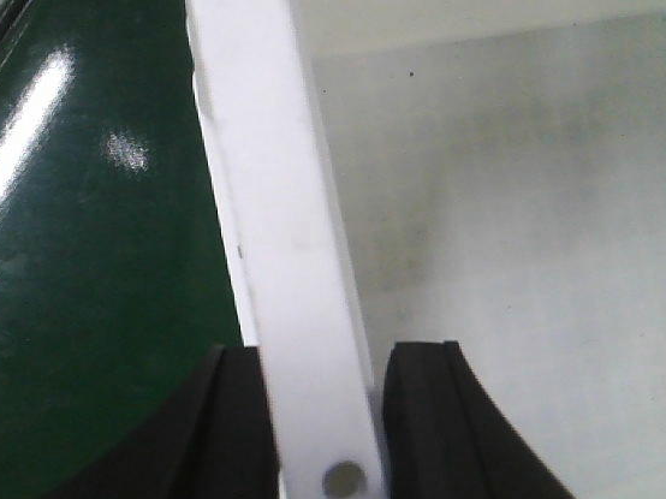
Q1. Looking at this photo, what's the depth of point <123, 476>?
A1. 7.4 centimetres

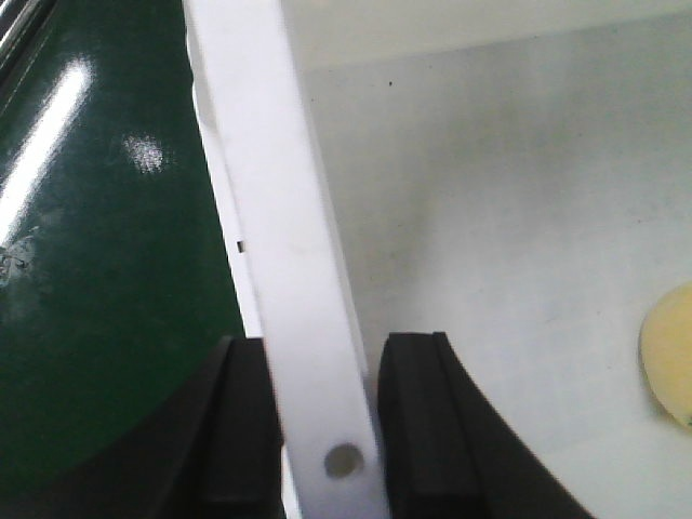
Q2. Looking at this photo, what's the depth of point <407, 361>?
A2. 9.4 centimetres

